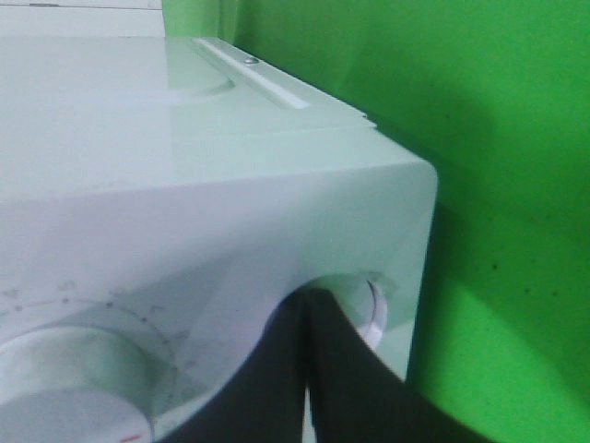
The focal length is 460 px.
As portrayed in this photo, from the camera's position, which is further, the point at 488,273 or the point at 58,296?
the point at 488,273

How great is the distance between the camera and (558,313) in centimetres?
10.7

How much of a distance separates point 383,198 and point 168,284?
55 millimetres

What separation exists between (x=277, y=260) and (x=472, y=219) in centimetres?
5.7

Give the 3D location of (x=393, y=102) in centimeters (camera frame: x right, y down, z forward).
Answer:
(3.4, -3.5, 16.0)

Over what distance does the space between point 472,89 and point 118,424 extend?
0.115 metres

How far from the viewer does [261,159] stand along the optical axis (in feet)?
0.364

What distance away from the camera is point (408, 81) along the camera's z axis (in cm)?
15.2

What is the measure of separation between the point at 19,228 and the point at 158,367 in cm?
4.5

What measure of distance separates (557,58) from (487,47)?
22 millimetres

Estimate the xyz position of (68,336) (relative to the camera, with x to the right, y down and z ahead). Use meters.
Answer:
(-0.046, 0.027, 0.094)

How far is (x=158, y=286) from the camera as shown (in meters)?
0.101

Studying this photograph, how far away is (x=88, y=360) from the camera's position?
9.1 cm

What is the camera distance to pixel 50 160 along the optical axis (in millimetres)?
101

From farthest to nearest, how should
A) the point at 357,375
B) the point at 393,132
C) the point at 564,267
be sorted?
1. the point at 393,132
2. the point at 564,267
3. the point at 357,375

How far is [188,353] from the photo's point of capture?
0.110 meters

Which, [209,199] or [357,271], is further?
[357,271]

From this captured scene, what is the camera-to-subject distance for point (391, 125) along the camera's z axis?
0.161 metres

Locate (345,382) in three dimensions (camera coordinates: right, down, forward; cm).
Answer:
(0.8, 3.0, 7.8)

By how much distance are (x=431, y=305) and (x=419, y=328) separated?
0.012m

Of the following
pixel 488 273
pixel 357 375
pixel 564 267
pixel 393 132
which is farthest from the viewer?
pixel 393 132

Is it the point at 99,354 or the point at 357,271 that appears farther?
the point at 357,271

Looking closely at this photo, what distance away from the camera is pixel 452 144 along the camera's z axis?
0.132 meters
